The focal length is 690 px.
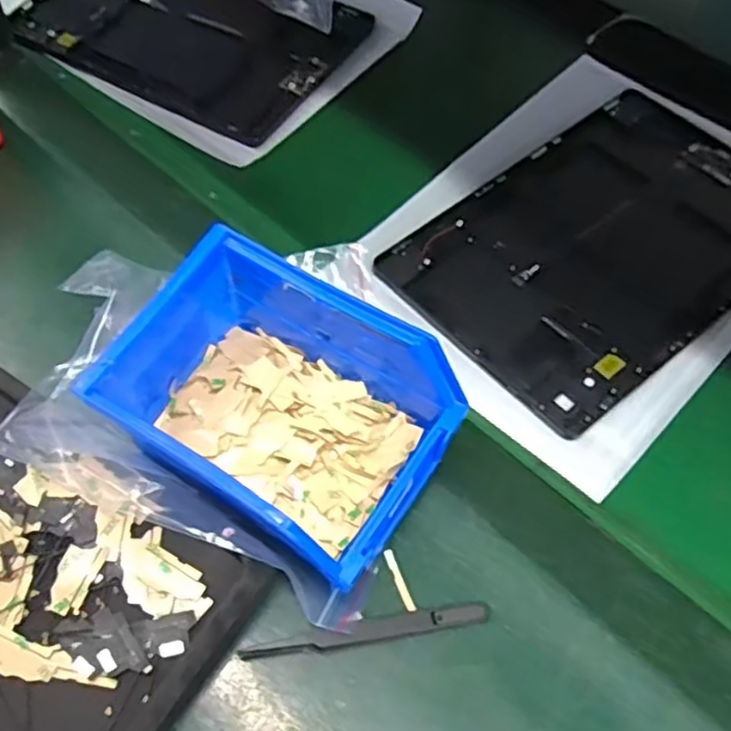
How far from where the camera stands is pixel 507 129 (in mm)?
499

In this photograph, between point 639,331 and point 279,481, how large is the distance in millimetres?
233

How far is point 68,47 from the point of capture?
22.67 inches

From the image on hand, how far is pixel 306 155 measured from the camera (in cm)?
51.6

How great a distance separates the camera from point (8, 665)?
271 millimetres

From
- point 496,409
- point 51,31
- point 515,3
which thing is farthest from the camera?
point 515,3

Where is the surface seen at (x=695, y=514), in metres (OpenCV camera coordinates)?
(0.169, 0.080, 0.370)

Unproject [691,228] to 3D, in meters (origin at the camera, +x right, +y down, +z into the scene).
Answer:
(0.199, -0.079, 0.475)

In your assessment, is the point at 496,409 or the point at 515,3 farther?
the point at 515,3

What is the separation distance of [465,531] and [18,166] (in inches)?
15.19

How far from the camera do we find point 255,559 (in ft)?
0.961

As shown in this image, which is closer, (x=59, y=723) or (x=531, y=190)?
(x=59, y=723)

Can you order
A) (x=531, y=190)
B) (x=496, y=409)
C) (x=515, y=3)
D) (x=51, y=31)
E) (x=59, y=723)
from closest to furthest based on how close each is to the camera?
(x=59, y=723), (x=496, y=409), (x=531, y=190), (x=51, y=31), (x=515, y=3)

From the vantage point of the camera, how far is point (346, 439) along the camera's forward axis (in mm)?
332

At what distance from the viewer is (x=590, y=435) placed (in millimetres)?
378

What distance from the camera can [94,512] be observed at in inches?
12.22

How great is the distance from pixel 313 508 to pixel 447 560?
0.069 meters

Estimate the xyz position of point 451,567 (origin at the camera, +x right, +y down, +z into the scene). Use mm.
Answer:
(40, 97, 323)

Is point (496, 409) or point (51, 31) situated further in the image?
point (51, 31)

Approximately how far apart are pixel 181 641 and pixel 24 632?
0.073 meters

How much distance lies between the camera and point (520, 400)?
383 millimetres

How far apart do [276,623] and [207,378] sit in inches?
5.02

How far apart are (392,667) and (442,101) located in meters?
0.605
